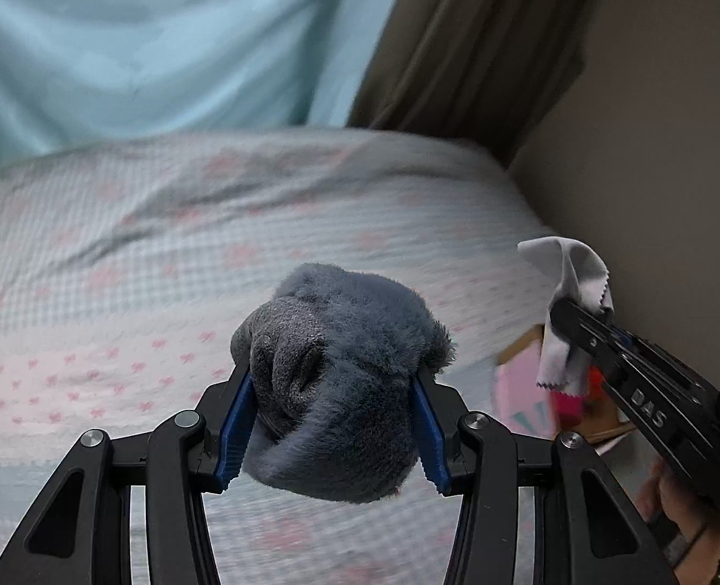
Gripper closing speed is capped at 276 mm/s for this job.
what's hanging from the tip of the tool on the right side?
It's a small pale grey cloth with zigzag-cut edges.
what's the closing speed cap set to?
276 mm/s
distance camera the bed seen at (88, 277)
Measure in cm. No need to be exact. Just the number.
33
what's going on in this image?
A black gripper with blue pads holds a fuzzy grey-blue bundle above a patterned bedspread, while a second gripper at the right holds a pale cloth.
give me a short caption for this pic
Gripper holding fuzzy bundle over bed
